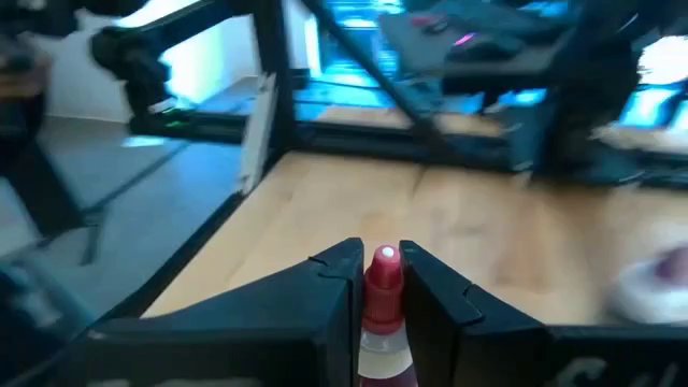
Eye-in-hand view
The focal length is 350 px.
the point at <414, 69> distance from viewpoint (m) ... 0.608
farther of the red food coloring bottle @ <381, 312> and the point at <302, 252> ... point at <302, 252>
measured depth of the point at <142, 326> (m) ... 0.039
depth to the point at <350, 327> (m) ... 0.070
the point at <574, 299> distance to camera (m) ... 0.274
the point at <274, 17> depth (m) ... 0.395
the point at <200, 223> observed depth (m) ... 0.369
